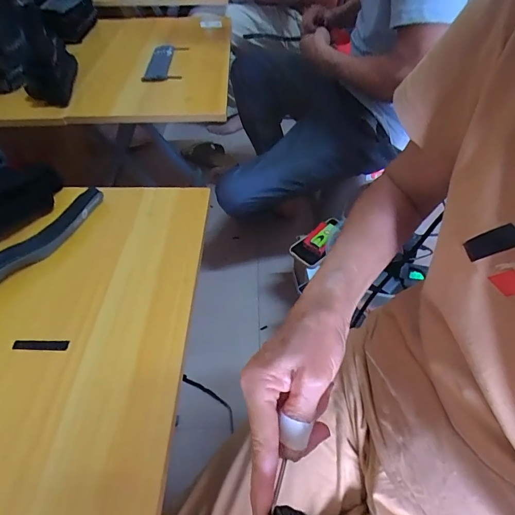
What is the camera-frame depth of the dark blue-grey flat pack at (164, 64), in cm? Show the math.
Edge pixels: (141, 81), (188, 48)
Physical size across the line of sight ≈ 12.6 cm
Size in the image = √((188 - 141)² + (81 - 48)²) = 57 px
Focal length ≈ 350 px
Depth = focal length × physical size / size in the image = 350 × 12.6 / 57 = 77.4 cm
